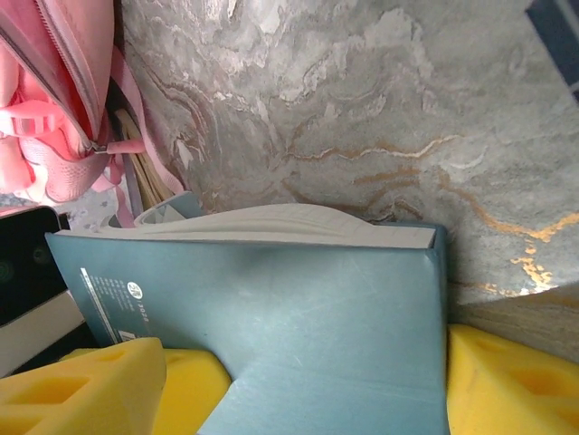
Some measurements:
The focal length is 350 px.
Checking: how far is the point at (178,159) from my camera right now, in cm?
23.1 cm
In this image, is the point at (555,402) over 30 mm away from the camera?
yes
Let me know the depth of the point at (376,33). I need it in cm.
7.7 cm
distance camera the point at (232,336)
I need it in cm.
11.4 cm
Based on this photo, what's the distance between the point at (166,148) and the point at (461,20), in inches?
8.5 in
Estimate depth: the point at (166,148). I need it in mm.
243 mm
